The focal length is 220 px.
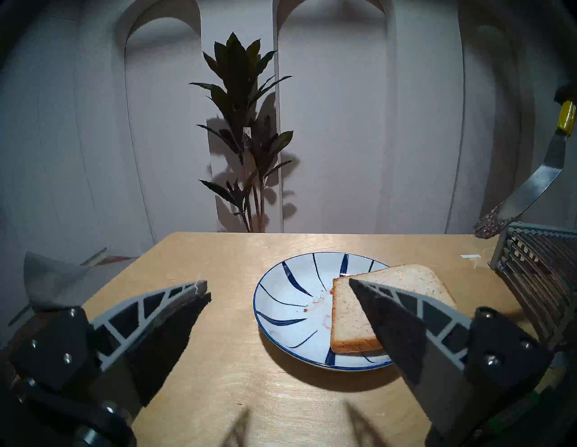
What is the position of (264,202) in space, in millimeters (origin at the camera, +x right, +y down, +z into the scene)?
(-148, -145, 1653)

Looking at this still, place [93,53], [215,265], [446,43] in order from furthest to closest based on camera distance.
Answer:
[93,53] > [446,43] > [215,265]

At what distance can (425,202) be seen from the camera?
151.6cm

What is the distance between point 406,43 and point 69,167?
264.9cm

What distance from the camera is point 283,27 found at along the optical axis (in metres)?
1.365

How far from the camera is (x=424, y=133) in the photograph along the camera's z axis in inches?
53.34

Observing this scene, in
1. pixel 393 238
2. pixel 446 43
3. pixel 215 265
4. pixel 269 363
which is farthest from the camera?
pixel 446 43

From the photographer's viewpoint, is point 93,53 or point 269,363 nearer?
point 269,363

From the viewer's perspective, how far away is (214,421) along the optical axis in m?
0.158

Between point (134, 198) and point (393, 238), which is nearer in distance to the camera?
point (393, 238)

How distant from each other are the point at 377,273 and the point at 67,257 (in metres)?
2.283

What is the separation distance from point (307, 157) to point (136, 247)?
1.745 m

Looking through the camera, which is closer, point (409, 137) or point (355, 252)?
point (355, 252)

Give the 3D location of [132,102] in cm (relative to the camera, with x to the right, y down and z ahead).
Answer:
(-125.5, -99.2, 160.9)

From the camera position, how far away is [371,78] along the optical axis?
56.45 inches

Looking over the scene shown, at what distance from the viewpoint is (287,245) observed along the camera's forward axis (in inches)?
18.18

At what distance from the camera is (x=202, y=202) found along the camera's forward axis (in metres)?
1.859

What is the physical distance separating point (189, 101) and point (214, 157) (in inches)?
20.18

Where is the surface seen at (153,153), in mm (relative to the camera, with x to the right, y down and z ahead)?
(-1097, -576, 1748)

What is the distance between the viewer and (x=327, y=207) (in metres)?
1.799

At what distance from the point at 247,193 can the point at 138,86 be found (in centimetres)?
133.3

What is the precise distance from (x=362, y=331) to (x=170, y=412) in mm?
196

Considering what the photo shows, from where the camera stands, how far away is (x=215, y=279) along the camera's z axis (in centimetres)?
35.8
